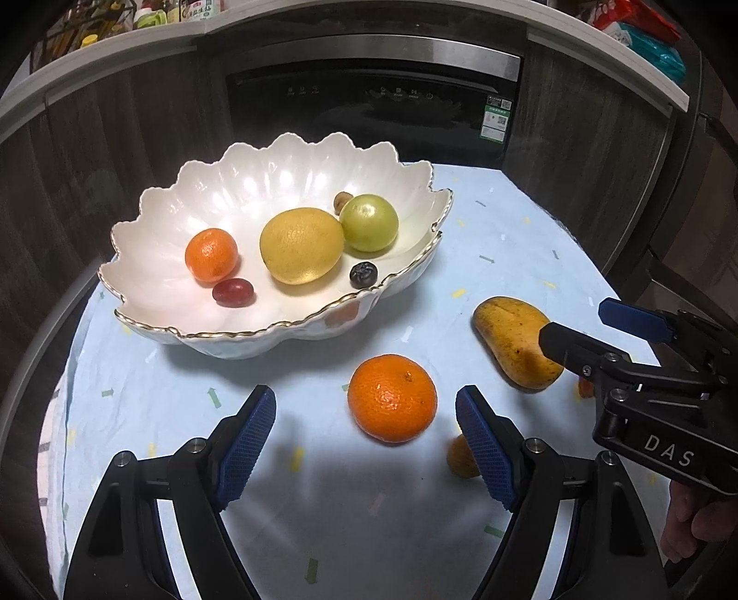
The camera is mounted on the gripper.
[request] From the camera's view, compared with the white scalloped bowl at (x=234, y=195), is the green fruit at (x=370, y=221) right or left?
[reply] Right
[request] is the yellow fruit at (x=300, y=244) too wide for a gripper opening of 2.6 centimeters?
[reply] Yes
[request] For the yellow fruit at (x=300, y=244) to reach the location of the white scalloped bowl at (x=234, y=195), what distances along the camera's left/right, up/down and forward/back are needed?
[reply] Left 10.2 centimeters, then up 8.6 centimeters, then forward 9.4 centimeters
